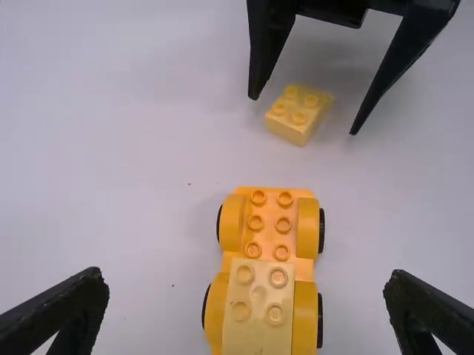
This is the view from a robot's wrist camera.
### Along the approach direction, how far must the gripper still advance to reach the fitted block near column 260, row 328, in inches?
Approximately 0.7 inches

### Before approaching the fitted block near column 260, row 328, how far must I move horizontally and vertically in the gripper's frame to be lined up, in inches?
Right 0.3 inches, down 1.8 inches

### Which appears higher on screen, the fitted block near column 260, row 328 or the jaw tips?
The jaw tips

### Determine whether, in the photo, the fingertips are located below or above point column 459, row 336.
Above

